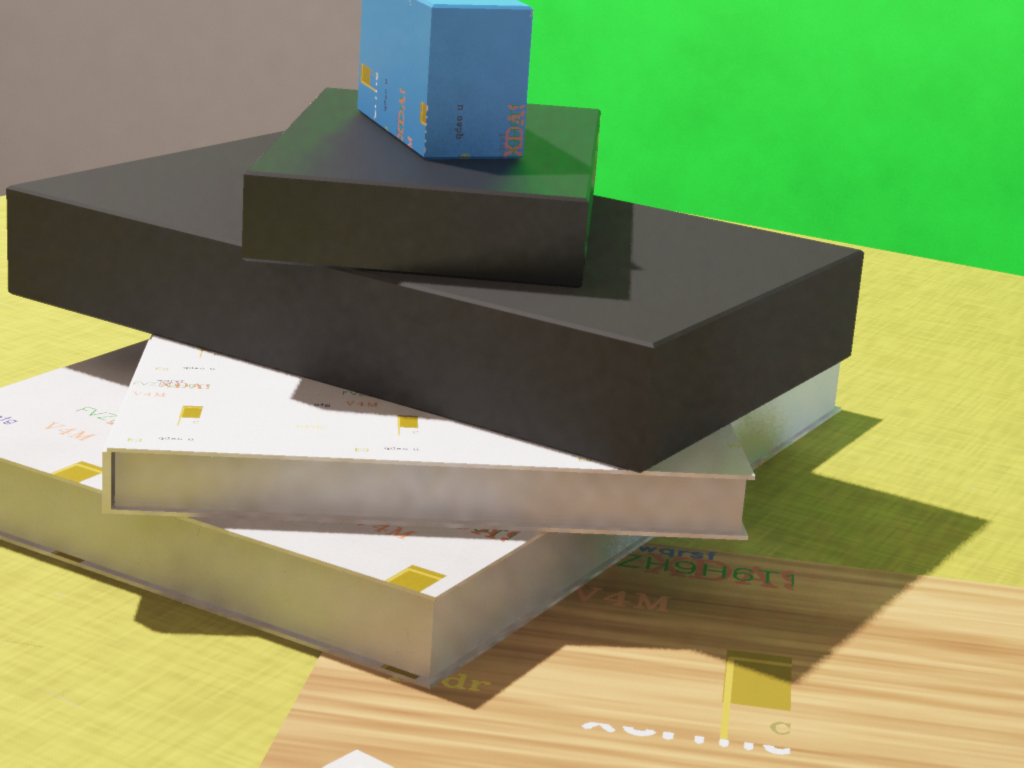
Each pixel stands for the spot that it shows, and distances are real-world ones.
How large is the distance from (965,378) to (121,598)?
318 millimetres

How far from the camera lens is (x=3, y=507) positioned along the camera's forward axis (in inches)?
18.31

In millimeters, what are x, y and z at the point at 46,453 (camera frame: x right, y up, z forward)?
(-112, -17, 463)

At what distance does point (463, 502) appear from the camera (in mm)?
436

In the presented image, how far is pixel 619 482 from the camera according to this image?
0.437 m

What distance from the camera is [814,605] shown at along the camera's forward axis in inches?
18.14

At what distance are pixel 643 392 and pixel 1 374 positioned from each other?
0.787 feet

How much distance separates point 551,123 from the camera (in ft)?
1.768

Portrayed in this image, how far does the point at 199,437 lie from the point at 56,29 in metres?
3.468

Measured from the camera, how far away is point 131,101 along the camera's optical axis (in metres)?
3.749

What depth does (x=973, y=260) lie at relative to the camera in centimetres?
95.2

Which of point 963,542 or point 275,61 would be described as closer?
point 963,542

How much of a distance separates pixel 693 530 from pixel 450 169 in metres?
0.108

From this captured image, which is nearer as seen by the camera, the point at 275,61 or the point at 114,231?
the point at 114,231

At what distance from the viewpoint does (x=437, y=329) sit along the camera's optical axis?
453 mm

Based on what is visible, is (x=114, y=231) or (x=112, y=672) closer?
(x=112, y=672)

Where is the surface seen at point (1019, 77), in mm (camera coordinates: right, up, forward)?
(241, 146, 919)
